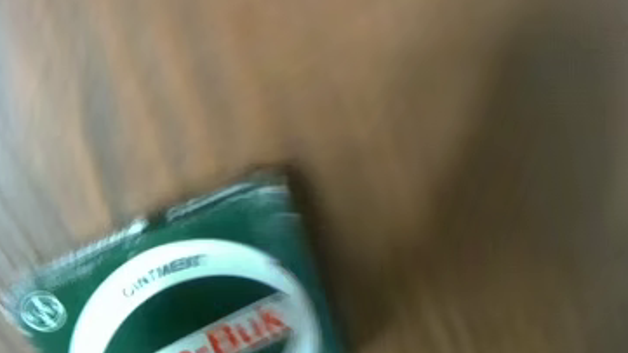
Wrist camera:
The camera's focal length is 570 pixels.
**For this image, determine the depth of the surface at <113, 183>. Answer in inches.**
5.2

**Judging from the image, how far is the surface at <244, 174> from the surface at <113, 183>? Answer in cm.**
3.1

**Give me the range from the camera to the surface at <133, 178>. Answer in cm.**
13.4

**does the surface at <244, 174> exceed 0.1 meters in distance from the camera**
yes

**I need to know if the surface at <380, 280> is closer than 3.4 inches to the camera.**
no

